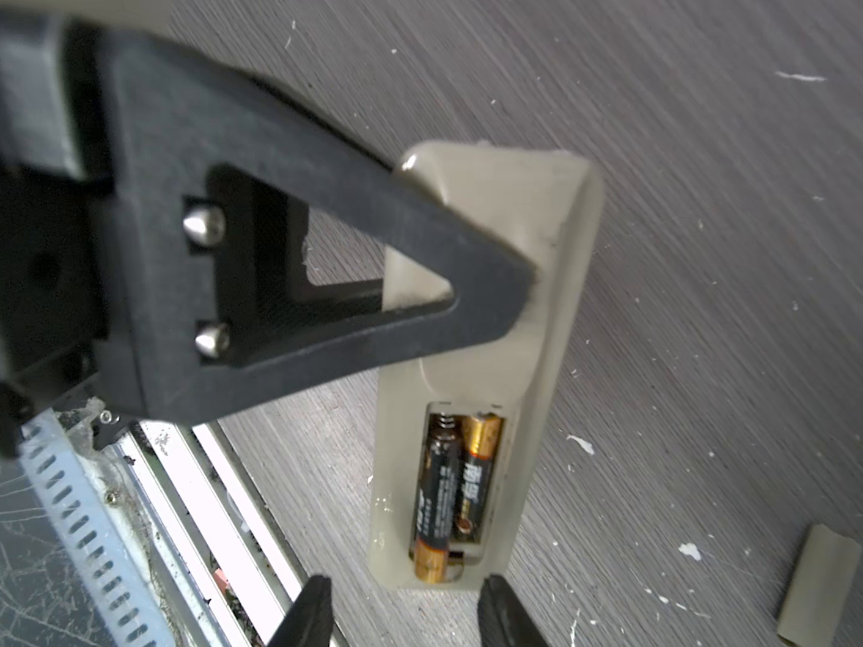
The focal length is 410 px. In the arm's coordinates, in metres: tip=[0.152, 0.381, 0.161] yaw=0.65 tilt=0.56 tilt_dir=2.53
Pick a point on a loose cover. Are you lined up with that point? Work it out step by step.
Loose cover: pixel (819, 589)
Spot straight below the gripper: (423, 544)
Offset right in the picture ≈ 0.182 m
Offset up in the picture ≈ -0.051 m
Picture right, in the arm's axes = (cos(yaw), sin(yaw)) = (cos(0.65), sin(0.65)) = (0.796, 0.605)
Picture up, in the arm's axes = (-sin(yaw), cos(yaw)) = (-0.605, 0.796)
Move = offset right · picture right + offset up · picture up = 0.182 · (0.796, 0.605) + (-0.051) · (-0.605, 0.796) = (0.176, 0.070) m
Target = tip + move = (0.152, 0.381) + (0.176, 0.070) = (0.328, 0.451) m
Length of the move = √(0.176² + 0.070²) = 0.189 m
Lined up (within 0.02 m)? 0.189 ≥ 0.02, so no
